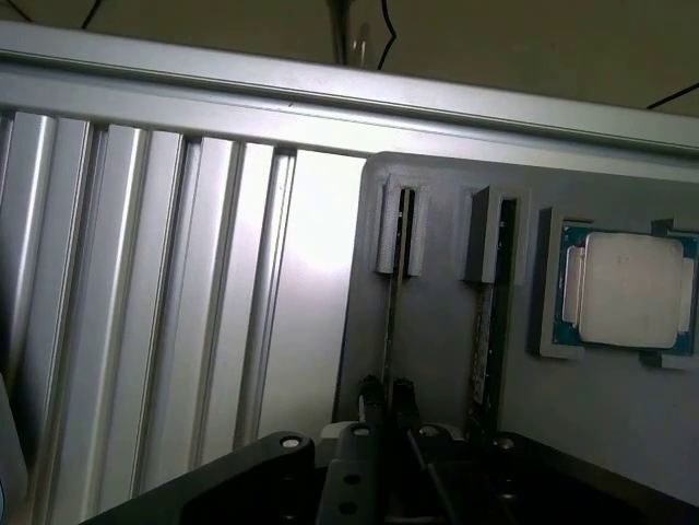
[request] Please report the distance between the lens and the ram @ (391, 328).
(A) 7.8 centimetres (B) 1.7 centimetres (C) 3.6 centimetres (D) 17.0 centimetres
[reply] D
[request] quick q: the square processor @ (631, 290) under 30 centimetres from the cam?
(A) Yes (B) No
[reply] A
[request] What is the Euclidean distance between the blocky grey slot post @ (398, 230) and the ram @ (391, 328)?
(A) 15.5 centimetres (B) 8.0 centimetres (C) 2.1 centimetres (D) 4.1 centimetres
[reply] D
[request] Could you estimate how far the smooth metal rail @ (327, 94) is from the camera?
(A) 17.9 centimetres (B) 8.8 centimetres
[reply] A
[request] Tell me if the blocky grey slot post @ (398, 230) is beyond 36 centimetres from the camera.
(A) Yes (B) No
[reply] B
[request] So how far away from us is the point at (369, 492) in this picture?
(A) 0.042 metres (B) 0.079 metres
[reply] B
